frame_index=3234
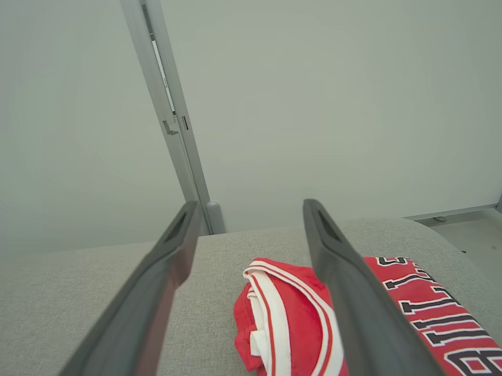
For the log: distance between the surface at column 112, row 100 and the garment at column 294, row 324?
Straight-line distance, the surface at column 112, row 100 to the garment at column 294, row 324: 60.1 cm.
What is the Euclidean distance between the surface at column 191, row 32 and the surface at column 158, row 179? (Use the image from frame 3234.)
A straight line from the surface at column 191, row 32 to the surface at column 158, row 179 would be 36.6 cm long.
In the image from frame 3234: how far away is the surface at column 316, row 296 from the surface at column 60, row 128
Measured in 3D, the distance from the surface at column 60, row 128 to the surface at column 316, row 296 is 68.4 cm.
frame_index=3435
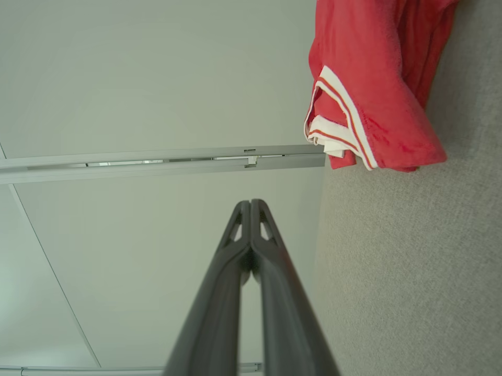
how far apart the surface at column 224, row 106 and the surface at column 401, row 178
Going straight from the surface at column 224, row 106 to the surface at column 401, row 178 covers 33.4 cm.
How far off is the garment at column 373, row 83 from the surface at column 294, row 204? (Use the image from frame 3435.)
The estimated distance from the garment at column 373, row 83 to the surface at column 294, row 204 is 43.1 cm.
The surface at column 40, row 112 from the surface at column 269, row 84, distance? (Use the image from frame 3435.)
A string stretched from the surface at column 40, row 112 to the surface at column 269, row 84 would measure 40.4 cm.
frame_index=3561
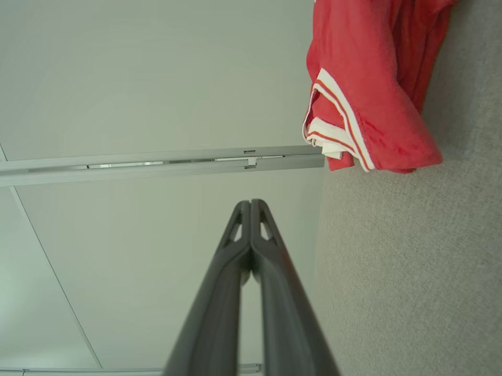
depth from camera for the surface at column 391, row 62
The camera is separated from the surface at column 391, row 62 by 13.2 cm.
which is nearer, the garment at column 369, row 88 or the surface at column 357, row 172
Between the garment at column 369, row 88 and the surface at column 357, row 172, the one closer to the camera is the garment at column 369, row 88.
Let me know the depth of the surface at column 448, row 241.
The depth at the surface at column 448, row 241 is 15.4 cm.
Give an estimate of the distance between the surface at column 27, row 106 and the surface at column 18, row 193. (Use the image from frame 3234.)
The 3D distance between the surface at column 27, row 106 and the surface at column 18, row 193 comes to 26.4 cm.
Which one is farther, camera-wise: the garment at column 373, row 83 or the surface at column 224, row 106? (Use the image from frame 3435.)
Depth comparison of the garment at column 373, row 83 and the surface at column 224, row 106: the farther is the surface at column 224, row 106.
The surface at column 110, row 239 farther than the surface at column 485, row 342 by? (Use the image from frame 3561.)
Seen from the camera, the surface at column 110, row 239 lies further off than the surface at column 485, row 342 by about 40.9 cm.
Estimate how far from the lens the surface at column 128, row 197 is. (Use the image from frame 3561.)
The z-distance from the camera to the surface at column 128, row 197 is 50.8 cm.
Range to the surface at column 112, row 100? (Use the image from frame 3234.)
In camera coordinates, the surface at column 112, row 100 has a depth of 58.3 cm.
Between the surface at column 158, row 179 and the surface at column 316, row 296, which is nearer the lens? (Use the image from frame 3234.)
Depth-wise, of the surface at column 316, row 296 and the surface at column 158, row 179, the nearer is the surface at column 316, row 296.
